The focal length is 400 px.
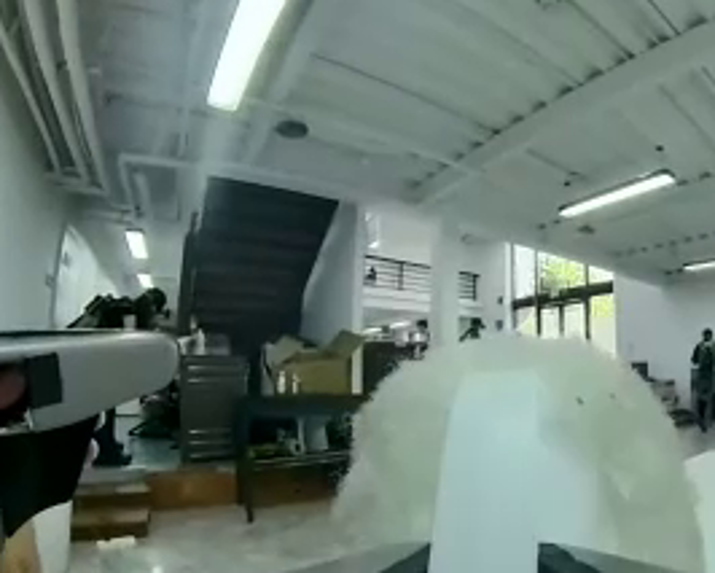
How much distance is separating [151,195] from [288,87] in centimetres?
250.6

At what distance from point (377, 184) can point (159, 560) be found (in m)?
3.40

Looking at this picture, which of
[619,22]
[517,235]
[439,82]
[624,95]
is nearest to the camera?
[619,22]

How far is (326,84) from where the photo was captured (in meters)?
2.79

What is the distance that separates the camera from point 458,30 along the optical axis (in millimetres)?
2140

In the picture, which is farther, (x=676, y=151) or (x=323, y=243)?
(x=323, y=243)

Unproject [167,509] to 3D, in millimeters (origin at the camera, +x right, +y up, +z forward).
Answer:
(-1506, -1578, 2837)

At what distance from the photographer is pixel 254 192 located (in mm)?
4099

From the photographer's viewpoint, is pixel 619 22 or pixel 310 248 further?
pixel 310 248

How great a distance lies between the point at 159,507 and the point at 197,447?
0.54 meters

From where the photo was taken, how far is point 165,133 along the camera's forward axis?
3.36 metres

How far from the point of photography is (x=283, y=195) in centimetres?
420.0

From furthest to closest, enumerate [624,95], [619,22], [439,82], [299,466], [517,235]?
[517,235] → [299,466] → [439,82] → [624,95] → [619,22]

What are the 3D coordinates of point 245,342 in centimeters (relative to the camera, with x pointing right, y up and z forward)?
(-136.8, -66.0, 510.8)

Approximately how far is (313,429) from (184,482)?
3.817ft

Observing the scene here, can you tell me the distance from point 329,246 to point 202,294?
5.145ft

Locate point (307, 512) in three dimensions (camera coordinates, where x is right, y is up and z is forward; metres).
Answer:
(-0.436, -1.600, 2.766)

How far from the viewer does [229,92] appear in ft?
7.62

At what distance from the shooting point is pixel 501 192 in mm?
4058

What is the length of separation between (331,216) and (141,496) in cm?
309.1

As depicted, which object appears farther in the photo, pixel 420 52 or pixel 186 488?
pixel 186 488

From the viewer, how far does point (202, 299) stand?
16.188ft

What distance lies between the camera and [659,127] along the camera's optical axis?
250.2 cm
